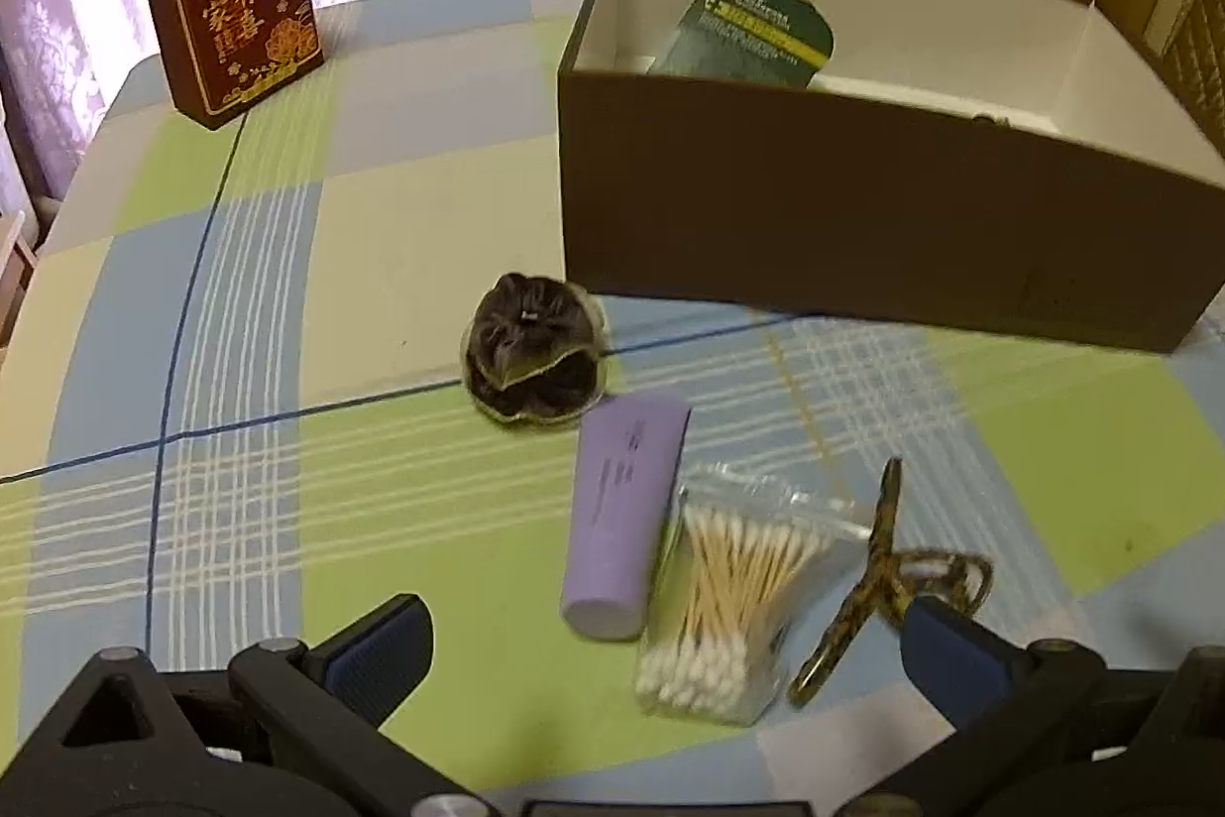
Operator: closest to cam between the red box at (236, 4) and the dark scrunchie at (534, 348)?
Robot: The dark scrunchie, it seems.
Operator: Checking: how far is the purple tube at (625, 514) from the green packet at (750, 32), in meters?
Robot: Roughly 0.313 meters.
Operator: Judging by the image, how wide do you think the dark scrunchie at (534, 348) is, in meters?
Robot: roughly 0.055 meters
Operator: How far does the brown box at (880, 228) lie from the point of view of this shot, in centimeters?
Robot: It's 29.1 centimeters away.
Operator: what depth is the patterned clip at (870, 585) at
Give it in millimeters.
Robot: About 240 millimeters.
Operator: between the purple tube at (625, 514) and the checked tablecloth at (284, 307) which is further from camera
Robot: My answer is the checked tablecloth.
